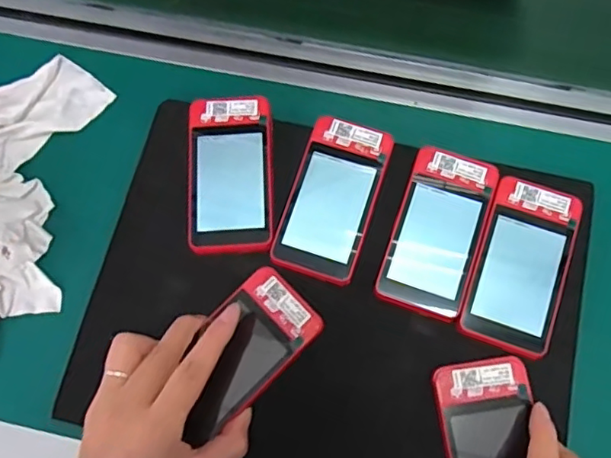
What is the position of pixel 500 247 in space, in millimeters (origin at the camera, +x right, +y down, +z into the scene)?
(138, 13, 402)

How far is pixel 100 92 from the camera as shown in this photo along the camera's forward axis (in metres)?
0.484

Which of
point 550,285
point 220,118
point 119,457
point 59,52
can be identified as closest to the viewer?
point 119,457

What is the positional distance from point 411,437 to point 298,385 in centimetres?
8.9

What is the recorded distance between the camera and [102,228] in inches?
17.66

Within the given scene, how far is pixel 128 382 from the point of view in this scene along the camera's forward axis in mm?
363

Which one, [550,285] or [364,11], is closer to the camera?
[550,285]

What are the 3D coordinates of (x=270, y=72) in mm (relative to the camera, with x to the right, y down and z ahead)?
(-28, -130, 472)

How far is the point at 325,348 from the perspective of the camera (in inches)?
16.93

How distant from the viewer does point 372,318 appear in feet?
1.392

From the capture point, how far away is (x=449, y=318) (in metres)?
0.399

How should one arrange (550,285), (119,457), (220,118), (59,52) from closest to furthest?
(119,457), (550,285), (220,118), (59,52)

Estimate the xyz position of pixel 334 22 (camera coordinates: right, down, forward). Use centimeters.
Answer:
(2.8, -19.7, 53.6)

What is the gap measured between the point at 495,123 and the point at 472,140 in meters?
0.023

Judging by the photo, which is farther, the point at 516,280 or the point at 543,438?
the point at 516,280

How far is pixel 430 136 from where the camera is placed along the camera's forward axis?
1.525 feet

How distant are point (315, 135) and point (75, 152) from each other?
197mm

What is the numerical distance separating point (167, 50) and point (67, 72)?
0.086 meters

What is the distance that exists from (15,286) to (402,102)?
1.081ft

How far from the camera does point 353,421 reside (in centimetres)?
42.5

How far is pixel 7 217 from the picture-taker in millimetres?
436

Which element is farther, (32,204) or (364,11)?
(364,11)

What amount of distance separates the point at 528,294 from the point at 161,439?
0.841 feet
